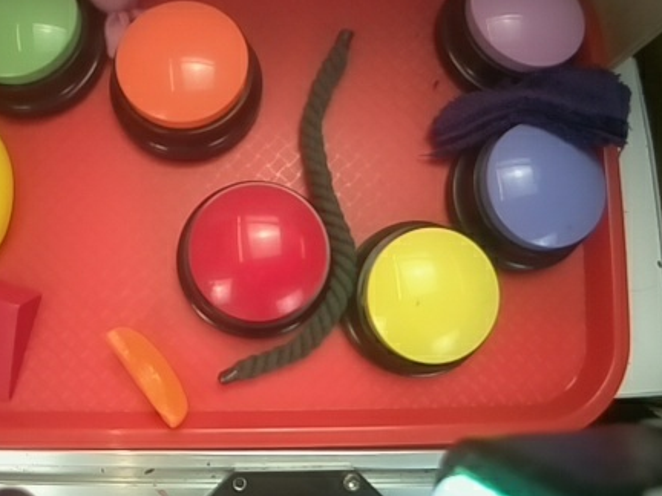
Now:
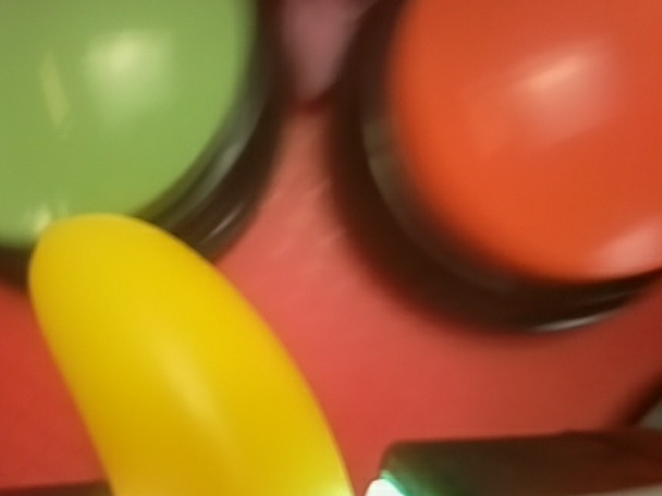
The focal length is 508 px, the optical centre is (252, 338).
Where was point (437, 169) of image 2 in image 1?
[123, 81]
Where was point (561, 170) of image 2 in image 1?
[157, 87]
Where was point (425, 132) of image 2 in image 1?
[122, 69]
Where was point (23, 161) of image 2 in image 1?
[7, 54]
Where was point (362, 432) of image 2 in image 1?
[107, 187]
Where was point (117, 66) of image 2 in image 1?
[40, 34]
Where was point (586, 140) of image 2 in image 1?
[167, 79]
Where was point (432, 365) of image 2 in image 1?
[139, 168]
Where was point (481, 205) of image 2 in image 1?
[133, 93]
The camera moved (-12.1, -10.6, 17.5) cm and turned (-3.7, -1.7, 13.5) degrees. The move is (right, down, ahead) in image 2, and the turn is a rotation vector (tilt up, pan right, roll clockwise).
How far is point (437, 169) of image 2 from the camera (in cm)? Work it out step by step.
Match in image 1: (123, 81)
Lens distortion: too large to triangulate
Depth ≈ 7.9 cm
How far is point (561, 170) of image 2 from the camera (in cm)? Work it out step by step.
Match in image 1: (157, 87)
Lens distortion: too large to triangulate
Depth ≈ 7.6 cm
